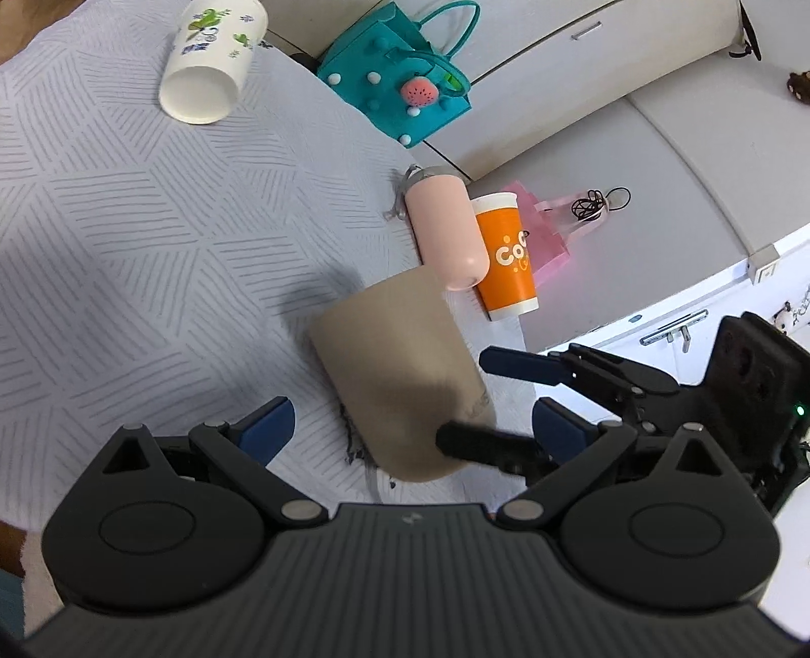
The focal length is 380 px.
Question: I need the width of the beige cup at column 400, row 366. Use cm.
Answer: about 6.8 centimeters

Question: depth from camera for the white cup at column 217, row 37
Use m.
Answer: about 0.154 meters

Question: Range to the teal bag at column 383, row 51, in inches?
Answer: about 23.2 inches

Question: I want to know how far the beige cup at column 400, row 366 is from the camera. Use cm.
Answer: about 17.2 centimeters

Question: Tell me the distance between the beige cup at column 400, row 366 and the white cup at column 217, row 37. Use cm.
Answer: about 21.4 centimeters

